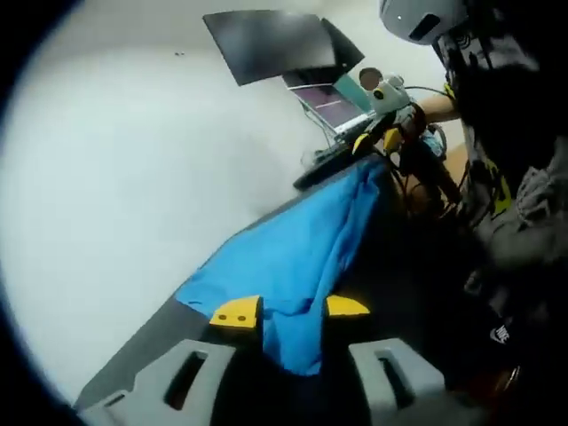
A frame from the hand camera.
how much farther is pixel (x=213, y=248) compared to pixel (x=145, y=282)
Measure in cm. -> 28.2 cm
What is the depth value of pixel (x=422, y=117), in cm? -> 28.5 cm
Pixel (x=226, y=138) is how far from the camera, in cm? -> 106.9 cm
